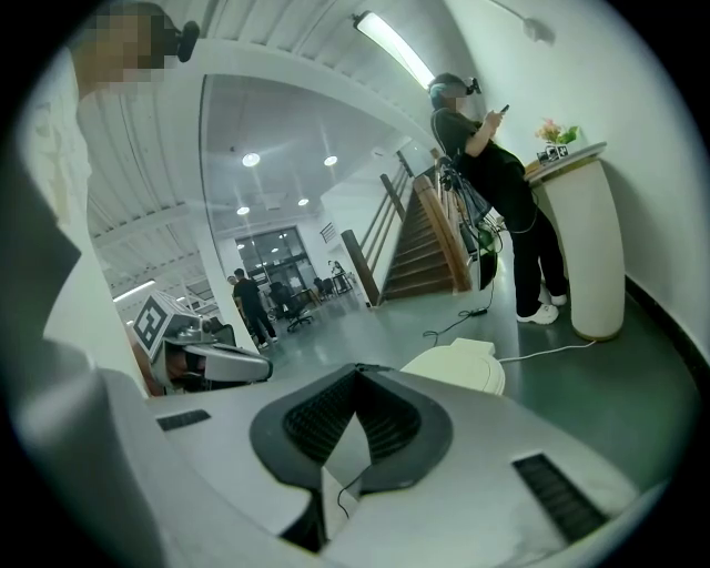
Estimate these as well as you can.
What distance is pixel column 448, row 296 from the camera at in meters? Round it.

1.7

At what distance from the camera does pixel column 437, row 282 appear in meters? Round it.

2.0

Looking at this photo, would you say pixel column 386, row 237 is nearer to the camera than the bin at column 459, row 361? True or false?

False.

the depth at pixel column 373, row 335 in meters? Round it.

1.7

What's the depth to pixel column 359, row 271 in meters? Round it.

2.6

